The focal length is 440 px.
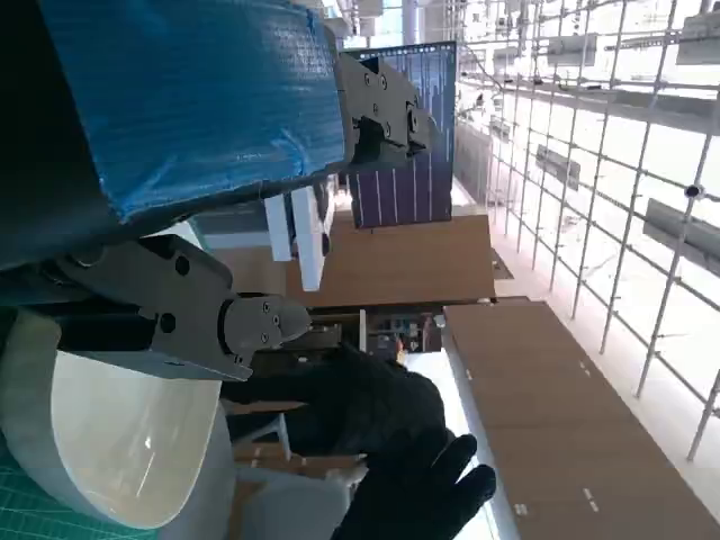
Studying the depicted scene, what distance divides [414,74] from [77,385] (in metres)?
1.33

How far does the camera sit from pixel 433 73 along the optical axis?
138.0 centimetres

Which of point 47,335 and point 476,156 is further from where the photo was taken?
point 476,156

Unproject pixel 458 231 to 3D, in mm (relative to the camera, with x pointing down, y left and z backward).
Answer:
(-309, -741, -3272)

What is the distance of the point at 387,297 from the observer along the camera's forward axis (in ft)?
10.24

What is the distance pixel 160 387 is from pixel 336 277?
271.8cm

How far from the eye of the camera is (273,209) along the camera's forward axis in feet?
4.42

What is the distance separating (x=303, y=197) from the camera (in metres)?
1.35

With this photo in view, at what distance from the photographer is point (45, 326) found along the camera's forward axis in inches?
9.29

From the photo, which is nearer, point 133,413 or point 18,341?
point 18,341

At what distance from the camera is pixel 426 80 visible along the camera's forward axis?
138.6cm

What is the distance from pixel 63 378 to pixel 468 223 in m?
3.20

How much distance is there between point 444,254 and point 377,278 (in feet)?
1.75

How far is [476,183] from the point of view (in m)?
5.24

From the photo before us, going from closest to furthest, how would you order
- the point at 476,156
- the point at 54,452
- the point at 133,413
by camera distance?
the point at 54,452
the point at 133,413
the point at 476,156

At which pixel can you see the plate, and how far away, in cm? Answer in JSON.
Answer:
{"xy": [113, 438], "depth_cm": 33.9}

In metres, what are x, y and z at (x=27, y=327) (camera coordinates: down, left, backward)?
(0.030, 0.182, -0.240)

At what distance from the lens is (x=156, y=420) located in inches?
15.62
